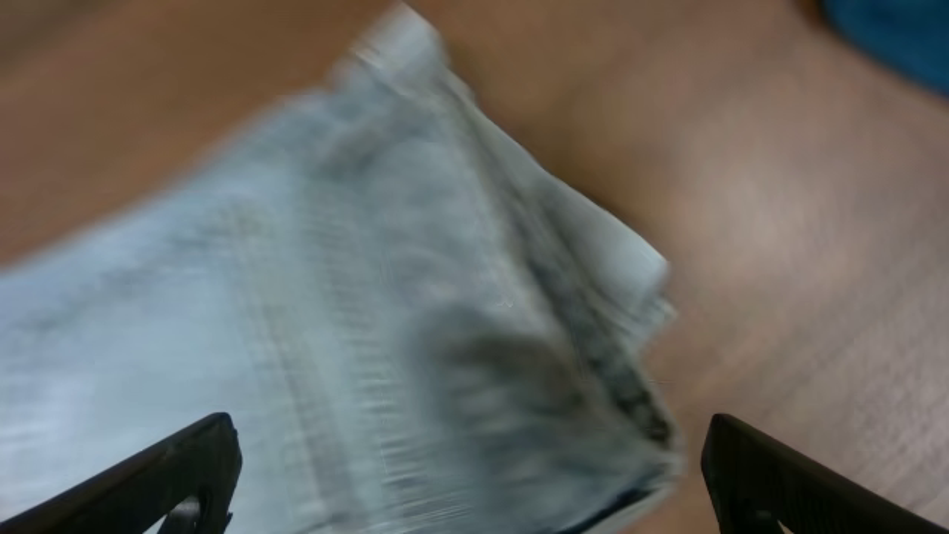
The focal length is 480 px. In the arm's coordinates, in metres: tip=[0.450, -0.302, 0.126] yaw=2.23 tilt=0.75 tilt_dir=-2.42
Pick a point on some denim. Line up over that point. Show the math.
Denim: pixel (371, 291)
Going straight down, the gripper lands at: (489, 424)
Gap right in the picture ~ -0.058 m
Gap up in the picture ~ 0.063 m
Picture right, in the arm's axes = (cos(yaw), sin(yaw)) = (cos(2.23), sin(2.23)) = (-0.612, 0.790)
Picture up, in the arm's axes = (-sin(yaw), cos(yaw)) = (-0.790, -0.612)
Move = gap right * picture right + gap up * picture up = -0.058 * (-0.612, 0.790) + 0.063 * (-0.790, -0.612) = (-0.014, -0.084) m
Goal = tip + move = (0.450, -0.302) + (-0.014, -0.084) = (0.436, -0.386) m
Distance to move = sqrt((-0.014)**2 + (-0.084)**2) = 0.085 m
Lined up to begin with (within 0.02 m)? 0.085 >= 0.02, so no
